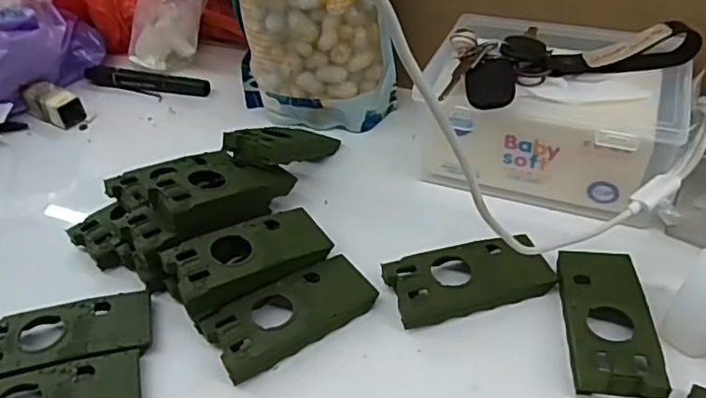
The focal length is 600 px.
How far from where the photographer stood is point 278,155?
0.442m

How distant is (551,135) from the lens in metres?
0.406

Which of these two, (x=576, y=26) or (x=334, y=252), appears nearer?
(x=334, y=252)

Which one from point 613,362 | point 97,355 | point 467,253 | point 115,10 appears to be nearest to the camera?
point 613,362

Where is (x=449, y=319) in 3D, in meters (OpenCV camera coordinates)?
(0.060, 0.075, 0.372)

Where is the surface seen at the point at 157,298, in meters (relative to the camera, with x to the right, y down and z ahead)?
(-0.131, 0.067, 0.400)

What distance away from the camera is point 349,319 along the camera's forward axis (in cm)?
37.3

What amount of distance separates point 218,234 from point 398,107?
0.238 metres

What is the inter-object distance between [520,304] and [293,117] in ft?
0.870

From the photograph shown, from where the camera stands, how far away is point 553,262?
395 millimetres

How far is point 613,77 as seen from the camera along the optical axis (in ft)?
1.372

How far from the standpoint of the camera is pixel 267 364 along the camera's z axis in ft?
1.149

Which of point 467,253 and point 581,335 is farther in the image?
point 467,253

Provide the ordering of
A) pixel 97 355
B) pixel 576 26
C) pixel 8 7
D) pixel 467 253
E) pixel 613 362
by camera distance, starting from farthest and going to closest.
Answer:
pixel 8 7
pixel 576 26
pixel 467 253
pixel 97 355
pixel 613 362

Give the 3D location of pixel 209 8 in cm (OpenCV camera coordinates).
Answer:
(-15.9, -21.1, 66.3)

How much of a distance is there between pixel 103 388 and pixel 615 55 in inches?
15.60

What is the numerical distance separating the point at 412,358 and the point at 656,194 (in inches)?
6.68

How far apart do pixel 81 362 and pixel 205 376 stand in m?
0.073

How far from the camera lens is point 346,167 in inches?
19.76

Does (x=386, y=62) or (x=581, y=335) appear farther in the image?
(x=386, y=62)

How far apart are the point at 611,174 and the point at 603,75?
0.073 m

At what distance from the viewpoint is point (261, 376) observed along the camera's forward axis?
352 mm

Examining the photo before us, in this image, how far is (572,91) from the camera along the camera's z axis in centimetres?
41.3
